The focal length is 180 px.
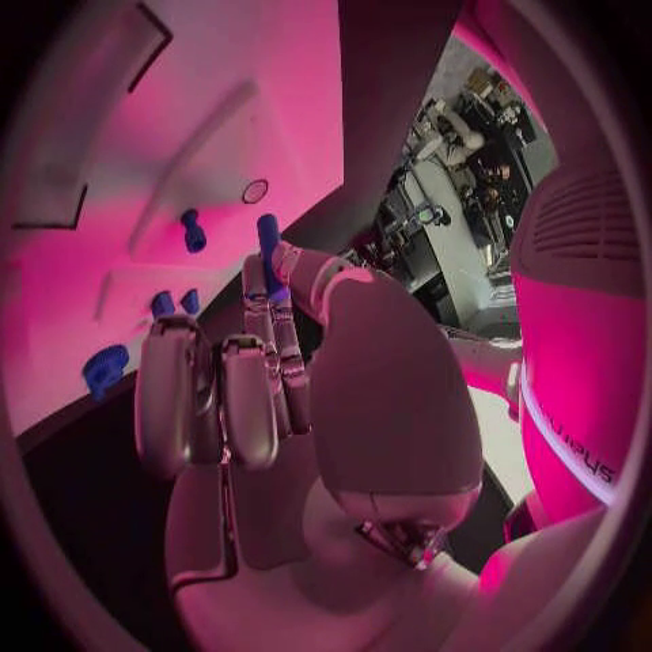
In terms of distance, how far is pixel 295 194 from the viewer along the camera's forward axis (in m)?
0.166

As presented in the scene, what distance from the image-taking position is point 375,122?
13.0 cm

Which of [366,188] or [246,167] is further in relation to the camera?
[366,188]

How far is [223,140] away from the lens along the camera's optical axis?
6.8 centimetres

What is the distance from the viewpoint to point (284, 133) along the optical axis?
9.3cm

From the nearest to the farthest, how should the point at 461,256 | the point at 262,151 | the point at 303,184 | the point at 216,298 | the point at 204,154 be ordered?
the point at 204,154
the point at 262,151
the point at 303,184
the point at 216,298
the point at 461,256

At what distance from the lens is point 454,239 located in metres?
2.162

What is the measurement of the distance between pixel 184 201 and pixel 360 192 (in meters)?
0.266

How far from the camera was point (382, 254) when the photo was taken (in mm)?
569

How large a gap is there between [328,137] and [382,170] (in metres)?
0.164

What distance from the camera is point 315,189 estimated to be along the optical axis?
0.182m

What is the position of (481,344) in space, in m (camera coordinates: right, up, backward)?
(0.376, -0.038, -0.335)

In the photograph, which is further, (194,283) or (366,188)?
(366,188)

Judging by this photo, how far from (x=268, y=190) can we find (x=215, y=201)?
0.047 m

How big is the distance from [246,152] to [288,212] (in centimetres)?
10.4

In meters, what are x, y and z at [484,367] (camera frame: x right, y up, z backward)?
(0.373, -0.080, -0.320)

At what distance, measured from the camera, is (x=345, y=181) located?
0.206 metres
